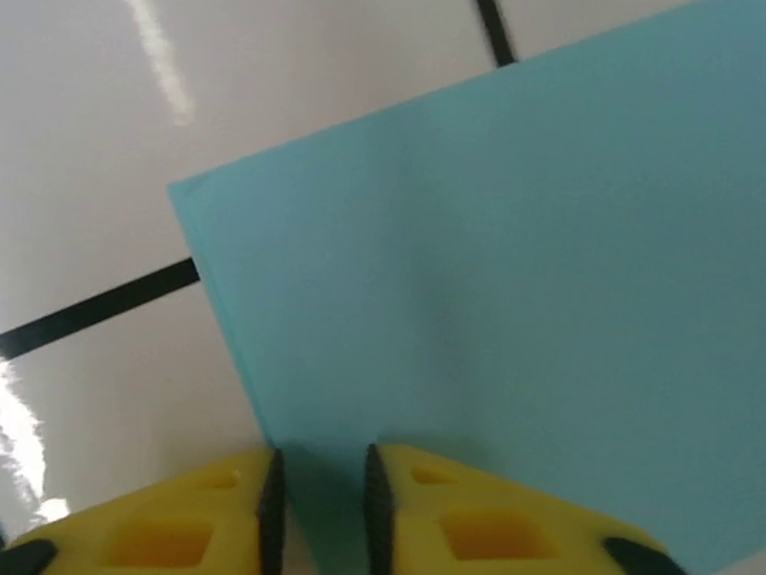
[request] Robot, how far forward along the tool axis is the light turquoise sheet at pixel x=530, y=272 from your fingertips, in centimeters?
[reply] 2.0 cm
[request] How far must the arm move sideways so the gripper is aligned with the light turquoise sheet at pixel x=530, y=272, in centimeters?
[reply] Right: 3.4 cm
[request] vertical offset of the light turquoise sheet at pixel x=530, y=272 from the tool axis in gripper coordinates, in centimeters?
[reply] Up: 2.5 cm
